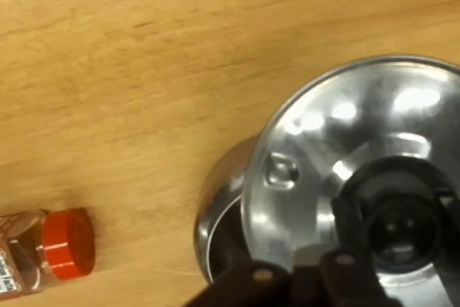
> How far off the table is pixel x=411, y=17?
0 mm
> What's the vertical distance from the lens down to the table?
346 mm
